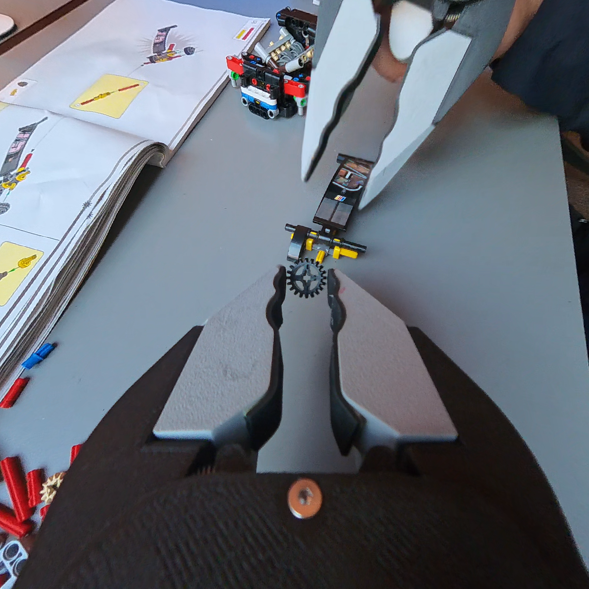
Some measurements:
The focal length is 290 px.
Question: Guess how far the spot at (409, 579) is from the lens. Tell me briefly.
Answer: Close to 4.0 centimetres.

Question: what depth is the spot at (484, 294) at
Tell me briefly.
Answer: It's 18.9 centimetres away.

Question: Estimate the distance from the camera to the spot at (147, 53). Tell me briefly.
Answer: I'd estimate 32.4 centimetres.

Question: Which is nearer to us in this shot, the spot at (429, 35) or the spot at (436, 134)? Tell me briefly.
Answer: The spot at (429, 35), by the look of it.

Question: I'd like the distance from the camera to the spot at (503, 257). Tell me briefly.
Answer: 20.2 centimetres from the camera.

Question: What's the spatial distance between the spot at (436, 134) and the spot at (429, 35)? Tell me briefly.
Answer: Best guess: 12.9 centimetres.

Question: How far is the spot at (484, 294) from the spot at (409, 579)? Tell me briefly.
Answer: Approximately 19.1 centimetres.

